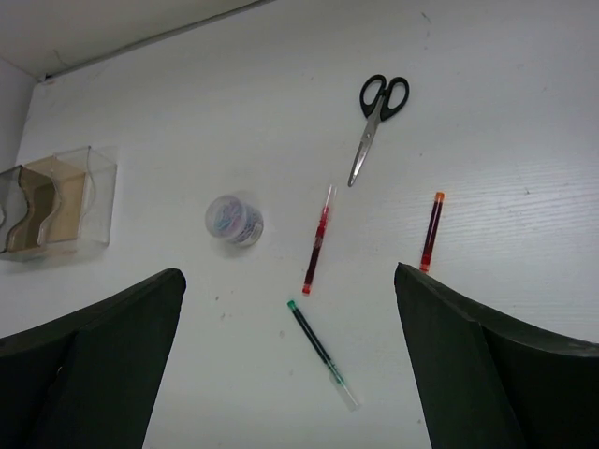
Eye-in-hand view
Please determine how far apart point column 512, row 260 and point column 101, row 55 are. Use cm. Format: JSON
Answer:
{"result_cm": 85}
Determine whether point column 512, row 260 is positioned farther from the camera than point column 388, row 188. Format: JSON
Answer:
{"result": false}
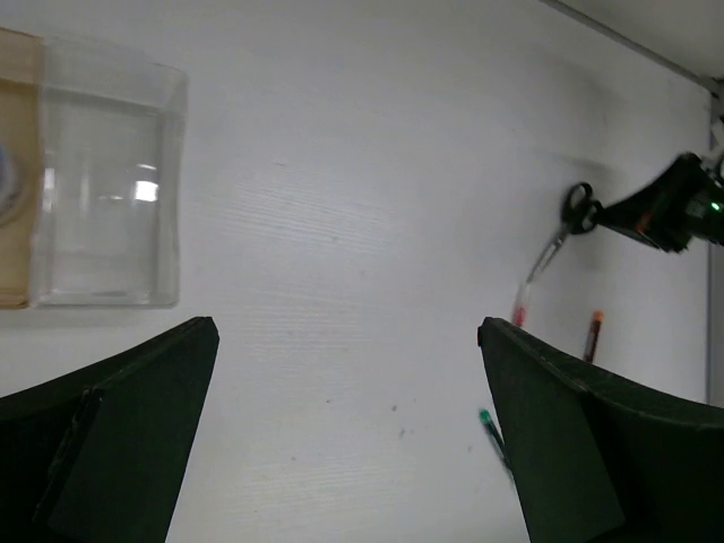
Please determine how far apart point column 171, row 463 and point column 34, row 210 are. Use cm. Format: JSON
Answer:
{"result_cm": 28}
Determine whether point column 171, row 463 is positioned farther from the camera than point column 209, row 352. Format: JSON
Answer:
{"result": false}
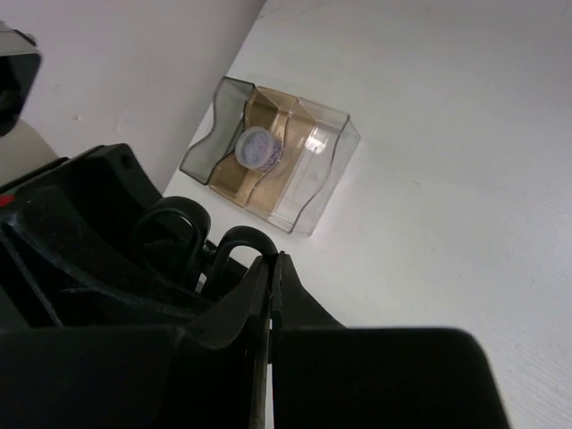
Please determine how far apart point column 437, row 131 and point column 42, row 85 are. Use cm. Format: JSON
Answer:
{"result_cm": 52}
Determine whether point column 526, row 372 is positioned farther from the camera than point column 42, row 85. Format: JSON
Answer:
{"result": false}
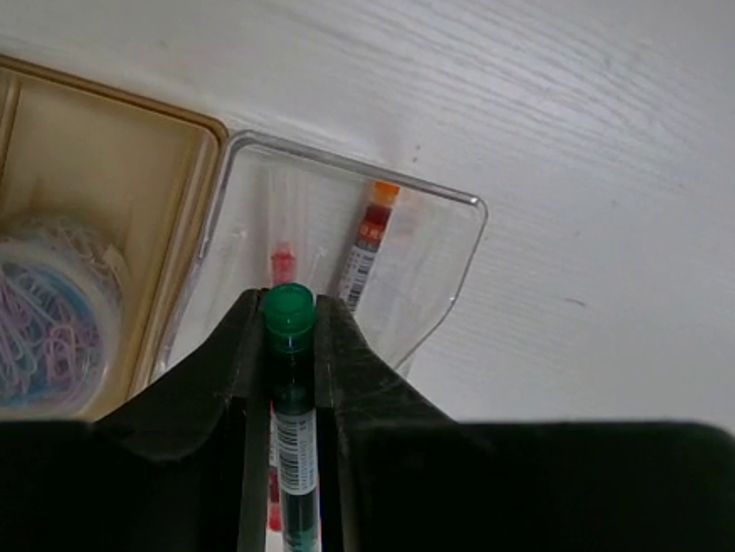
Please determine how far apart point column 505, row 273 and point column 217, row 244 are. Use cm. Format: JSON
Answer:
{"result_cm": 12}
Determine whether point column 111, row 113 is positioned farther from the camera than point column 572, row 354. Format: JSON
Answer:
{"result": false}
